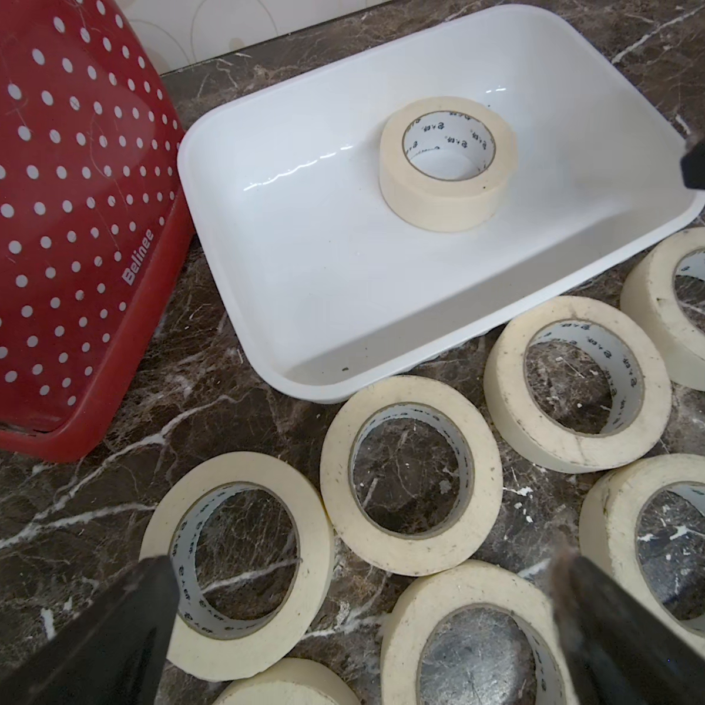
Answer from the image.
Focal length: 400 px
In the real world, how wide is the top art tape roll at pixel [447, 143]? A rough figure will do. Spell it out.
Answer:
four inches
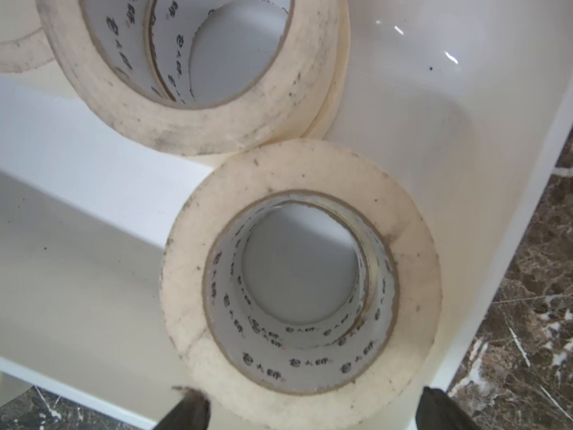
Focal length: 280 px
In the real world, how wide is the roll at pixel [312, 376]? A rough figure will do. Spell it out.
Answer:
five inches
